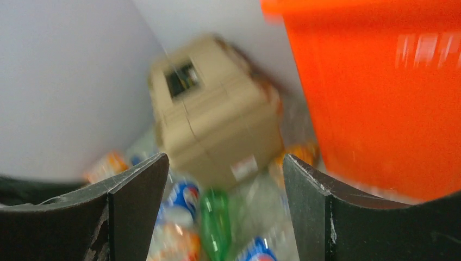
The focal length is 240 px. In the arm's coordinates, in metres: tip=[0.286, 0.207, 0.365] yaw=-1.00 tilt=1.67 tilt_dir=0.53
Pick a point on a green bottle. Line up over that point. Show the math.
Green bottle: at (215, 228)
Going straight down, the gripper lands at: (281, 241)
Offset right in the picture ~ -0.156 m
Offset up in the picture ~ 0.104 m
Picture right, in the arm's axes = (cos(yaw), sin(yaw)) = (cos(-1.00), sin(-1.00)) = (0.540, -0.841)
Picture up, in the arm's axes = (-sin(yaw), cos(yaw)) = (0.841, 0.540)
Move = offset right * picture right + offset up * picture up = -0.156 * (0.540, -0.841) + 0.104 * (0.841, 0.540) = (0.003, 0.187) m
Target = tip + move = (0.286, 0.207) + (0.003, 0.187) = (0.289, 0.394) m
Distance to move = sqrt(0.003**2 + 0.187**2) = 0.187 m
Lined up before moving (within 0.02 m)? 0.187 >= 0.02, so no
